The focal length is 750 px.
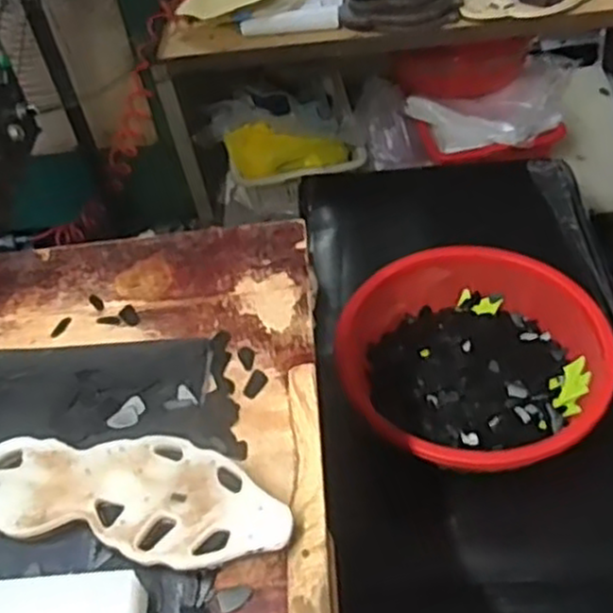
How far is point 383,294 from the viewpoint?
1.21 m

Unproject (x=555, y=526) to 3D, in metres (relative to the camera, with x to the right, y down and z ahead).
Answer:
(0.343, 0.298, 1.047)

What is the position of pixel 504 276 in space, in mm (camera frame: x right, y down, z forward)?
(335, -54, 1258)

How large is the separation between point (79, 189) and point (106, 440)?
1.52 metres

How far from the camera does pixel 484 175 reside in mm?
1540

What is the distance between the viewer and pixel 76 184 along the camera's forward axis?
207.7cm

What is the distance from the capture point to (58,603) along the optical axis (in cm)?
55.5

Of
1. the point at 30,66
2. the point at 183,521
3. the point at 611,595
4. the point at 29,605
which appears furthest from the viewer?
the point at 30,66

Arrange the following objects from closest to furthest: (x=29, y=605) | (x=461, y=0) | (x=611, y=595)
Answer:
(x=29, y=605) → (x=611, y=595) → (x=461, y=0)

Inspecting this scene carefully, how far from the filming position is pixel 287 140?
1.82 metres

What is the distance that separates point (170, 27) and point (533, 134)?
85.1 centimetres

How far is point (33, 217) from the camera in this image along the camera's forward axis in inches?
82.53

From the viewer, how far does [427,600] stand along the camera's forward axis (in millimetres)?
1314

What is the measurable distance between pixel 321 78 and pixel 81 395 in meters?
1.59

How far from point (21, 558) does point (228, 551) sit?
0.549 ft

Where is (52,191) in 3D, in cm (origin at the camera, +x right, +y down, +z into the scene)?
(-69.3, -32.2, 206.7)

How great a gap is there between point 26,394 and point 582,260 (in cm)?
100.4

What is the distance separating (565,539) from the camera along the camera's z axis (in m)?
1.04

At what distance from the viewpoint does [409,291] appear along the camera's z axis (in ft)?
4.06

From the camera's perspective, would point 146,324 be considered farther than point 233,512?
Yes

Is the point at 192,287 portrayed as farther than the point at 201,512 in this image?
Yes

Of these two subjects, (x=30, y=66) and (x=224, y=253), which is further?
(x=30, y=66)

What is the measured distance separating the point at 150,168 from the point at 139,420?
1.37 m
